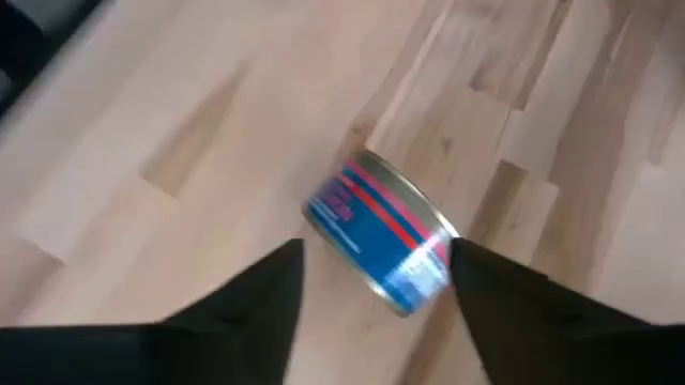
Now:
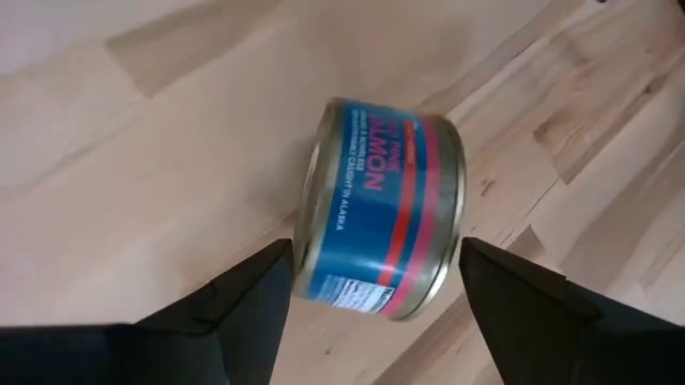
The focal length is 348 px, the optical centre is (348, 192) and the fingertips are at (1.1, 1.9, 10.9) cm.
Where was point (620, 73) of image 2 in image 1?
[528, 0]
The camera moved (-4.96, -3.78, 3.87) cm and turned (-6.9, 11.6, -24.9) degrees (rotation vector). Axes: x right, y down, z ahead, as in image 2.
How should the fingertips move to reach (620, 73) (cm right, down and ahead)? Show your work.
Match in image 1: (528, 0)
Lens distortion: small
Without the rotation = (528, 0) rotated by (6.9, -11.6, 24.9) degrees = (523, 44)
Disparity in x = 523 - 620 = -97 px
Pixels from centre = 523 - 348 = 175 px
Depth = (focal length × move right - pixels from centre × move ahead) / disparity = (348 × (-4.96) - 175 × 3.87) / (-97) = (-1726.08 - 677.25) / (-97) = -2403.33 / (-97) = 24.8 cm
Right of the camera ≈ 19.6 cm
Down from the camera ≈ -8.6 cm
From the fingertips = (right, down, depth) - fingertips = (19.6, -8.6, 24.8) - (1.1, 1.9, 10.9) = (18.5, -10.5, 13.9) cm
If I closed now, would that point be between the fingertips? no
